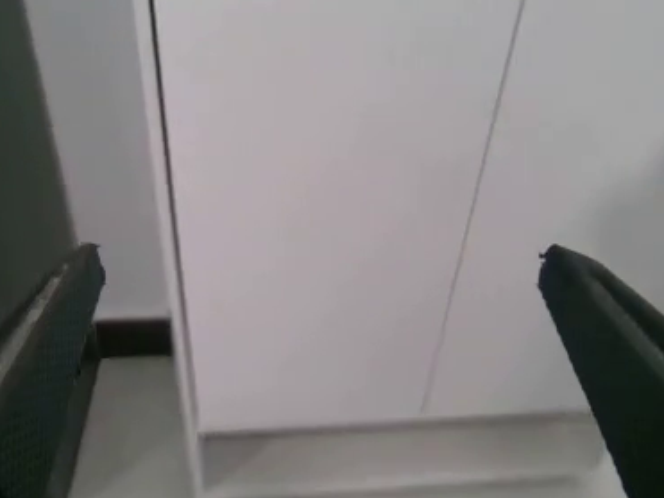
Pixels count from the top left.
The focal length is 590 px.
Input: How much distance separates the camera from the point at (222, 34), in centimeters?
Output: 42.0 cm, roughly.
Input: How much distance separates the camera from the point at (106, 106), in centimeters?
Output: 69.8 cm, roughly.
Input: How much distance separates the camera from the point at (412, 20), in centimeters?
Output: 44.0 cm, roughly.
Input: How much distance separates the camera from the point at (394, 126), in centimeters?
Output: 47.8 cm, roughly.
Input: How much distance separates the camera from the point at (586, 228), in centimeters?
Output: 57.4 cm, roughly.
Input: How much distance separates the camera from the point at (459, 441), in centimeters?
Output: 77.1 cm, roughly.
